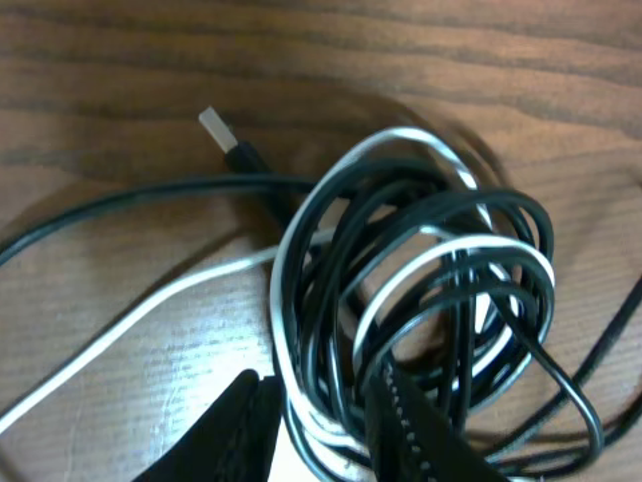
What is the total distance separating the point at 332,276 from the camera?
116 mm

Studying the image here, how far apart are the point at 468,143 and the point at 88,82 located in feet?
0.41

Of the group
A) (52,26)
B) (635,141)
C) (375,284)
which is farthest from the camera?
(635,141)

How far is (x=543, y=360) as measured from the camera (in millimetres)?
147

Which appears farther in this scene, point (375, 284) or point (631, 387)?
point (631, 387)

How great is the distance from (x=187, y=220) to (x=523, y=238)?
0.11 m

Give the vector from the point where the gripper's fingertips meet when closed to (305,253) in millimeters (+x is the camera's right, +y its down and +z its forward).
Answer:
(-4, -30, 23)

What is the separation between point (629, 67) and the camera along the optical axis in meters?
0.17

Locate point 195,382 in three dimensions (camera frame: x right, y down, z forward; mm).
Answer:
(-41, 46, 142)

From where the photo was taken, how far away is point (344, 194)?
0.409 feet

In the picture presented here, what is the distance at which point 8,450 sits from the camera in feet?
0.43

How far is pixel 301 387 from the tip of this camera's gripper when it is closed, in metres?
0.03

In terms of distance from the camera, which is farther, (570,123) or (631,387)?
(631,387)

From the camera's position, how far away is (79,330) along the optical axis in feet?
0.43

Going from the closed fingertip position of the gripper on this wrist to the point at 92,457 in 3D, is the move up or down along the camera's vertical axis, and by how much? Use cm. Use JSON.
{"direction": "down", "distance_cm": 3.5}

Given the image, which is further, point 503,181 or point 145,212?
point 503,181

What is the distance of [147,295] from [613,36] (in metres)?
0.19

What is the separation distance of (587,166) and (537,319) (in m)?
0.07

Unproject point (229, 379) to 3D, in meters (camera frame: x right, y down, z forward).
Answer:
(-0.031, 0.046, 0.145)

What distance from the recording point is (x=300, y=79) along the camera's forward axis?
137 millimetres

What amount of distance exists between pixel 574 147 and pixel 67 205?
179 millimetres

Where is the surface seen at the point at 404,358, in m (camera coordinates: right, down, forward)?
(0.031, 0.043, 0.161)

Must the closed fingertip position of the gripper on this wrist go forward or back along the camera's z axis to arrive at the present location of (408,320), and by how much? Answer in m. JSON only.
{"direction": "forward", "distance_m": 0.031}

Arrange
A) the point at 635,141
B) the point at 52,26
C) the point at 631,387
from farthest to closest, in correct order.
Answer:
the point at 631,387 → the point at 635,141 → the point at 52,26

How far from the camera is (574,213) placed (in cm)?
17.3

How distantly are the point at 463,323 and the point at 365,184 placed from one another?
6.2cm

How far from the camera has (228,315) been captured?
0.464ft
